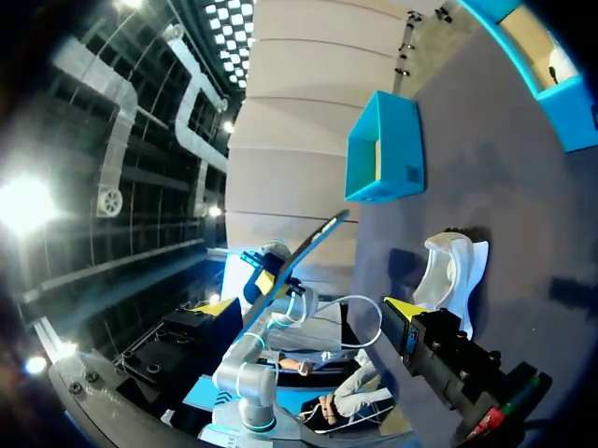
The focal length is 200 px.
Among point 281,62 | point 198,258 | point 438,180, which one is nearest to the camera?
point 438,180

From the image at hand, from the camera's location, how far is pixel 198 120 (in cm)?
465.6

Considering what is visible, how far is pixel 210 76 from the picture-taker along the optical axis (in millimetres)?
4110

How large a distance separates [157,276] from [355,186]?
5.87 metres

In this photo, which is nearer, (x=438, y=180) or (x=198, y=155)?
(x=438, y=180)

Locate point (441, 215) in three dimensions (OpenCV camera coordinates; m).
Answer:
(0.306, -0.034, 0.396)

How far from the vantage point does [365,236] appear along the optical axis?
92.7 cm

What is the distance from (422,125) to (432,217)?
0.27m

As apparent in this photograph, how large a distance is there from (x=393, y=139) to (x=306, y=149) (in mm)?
1508

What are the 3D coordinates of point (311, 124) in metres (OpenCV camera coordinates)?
(-0.011, -1.124, 1.897)

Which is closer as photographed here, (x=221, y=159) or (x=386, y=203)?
(x=386, y=203)

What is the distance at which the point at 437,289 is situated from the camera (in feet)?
1.05

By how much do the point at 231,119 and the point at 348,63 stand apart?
5250 millimetres

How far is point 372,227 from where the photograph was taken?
2.776 feet

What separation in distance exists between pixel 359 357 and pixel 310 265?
4.499 ft

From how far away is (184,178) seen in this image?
499.1 cm

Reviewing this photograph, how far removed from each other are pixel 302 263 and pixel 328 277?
0.35 metres

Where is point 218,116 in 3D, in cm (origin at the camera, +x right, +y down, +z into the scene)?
(-320.4, -385.0, 531.7)

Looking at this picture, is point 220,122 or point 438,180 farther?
point 220,122

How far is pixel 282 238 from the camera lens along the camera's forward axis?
2.11m

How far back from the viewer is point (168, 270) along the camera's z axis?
465.3cm

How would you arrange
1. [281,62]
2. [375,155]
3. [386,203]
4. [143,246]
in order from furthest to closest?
[143,246]
[281,62]
[375,155]
[386,203]

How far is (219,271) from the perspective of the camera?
262.15 inches
